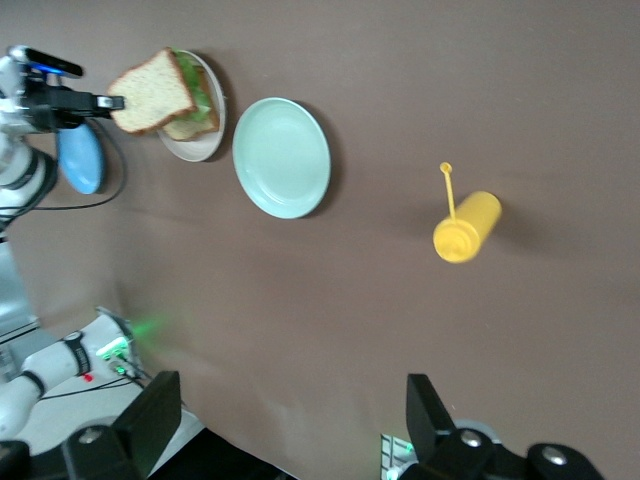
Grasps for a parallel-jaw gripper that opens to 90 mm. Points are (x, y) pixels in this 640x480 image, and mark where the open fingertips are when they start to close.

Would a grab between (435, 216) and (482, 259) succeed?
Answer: Yes

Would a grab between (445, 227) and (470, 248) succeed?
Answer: No

